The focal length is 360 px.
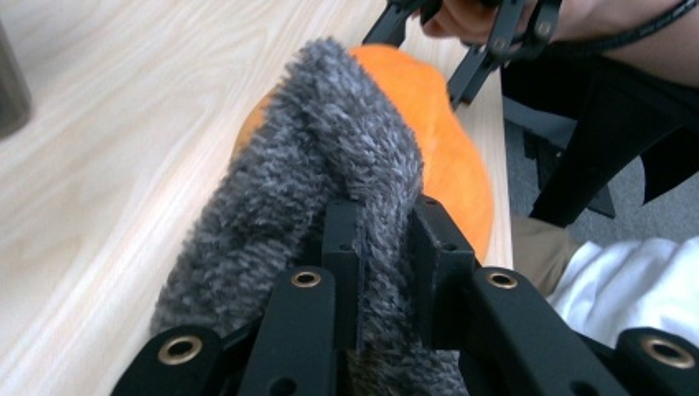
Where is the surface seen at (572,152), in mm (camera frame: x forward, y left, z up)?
(435, -273, 56)

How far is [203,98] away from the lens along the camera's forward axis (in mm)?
255

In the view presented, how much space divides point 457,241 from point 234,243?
0.195 ft

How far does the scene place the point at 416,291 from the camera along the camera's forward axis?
0.09m

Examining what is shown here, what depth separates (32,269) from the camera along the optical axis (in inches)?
6.38

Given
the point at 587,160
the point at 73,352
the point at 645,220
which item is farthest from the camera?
the point at 645,220

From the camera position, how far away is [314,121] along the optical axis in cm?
9.3

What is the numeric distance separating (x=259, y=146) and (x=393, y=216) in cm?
4.0

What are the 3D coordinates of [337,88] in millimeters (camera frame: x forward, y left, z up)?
(92, 3, 28)

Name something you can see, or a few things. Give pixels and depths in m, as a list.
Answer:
- grey fuzzy cloth (314,190): 0.098 m

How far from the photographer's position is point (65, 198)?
18.6 cm

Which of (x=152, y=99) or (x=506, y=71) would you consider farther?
(x=506, y=71)

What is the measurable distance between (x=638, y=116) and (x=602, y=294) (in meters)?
0.20

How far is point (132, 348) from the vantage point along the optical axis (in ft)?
0.50

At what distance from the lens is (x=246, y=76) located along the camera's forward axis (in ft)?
0.92

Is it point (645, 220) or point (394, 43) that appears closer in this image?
point (394, 43)

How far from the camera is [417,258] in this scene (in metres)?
0.09

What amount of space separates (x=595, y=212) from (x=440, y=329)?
1.50 meters
